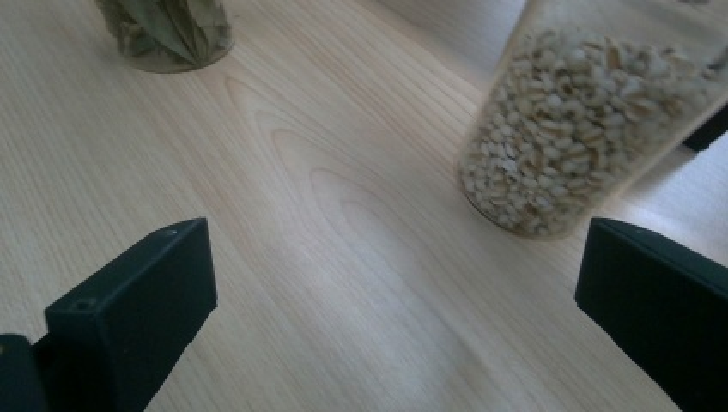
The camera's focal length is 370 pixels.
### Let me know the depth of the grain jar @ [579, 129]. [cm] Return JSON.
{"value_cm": 11.1}

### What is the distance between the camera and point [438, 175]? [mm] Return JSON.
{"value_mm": 162}

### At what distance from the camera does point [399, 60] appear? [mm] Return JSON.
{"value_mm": 210}

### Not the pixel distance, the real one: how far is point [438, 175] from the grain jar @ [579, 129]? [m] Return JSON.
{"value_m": 0.061}

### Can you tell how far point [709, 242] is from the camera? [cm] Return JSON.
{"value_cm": 15.6}

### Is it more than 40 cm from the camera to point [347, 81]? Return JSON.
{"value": false}

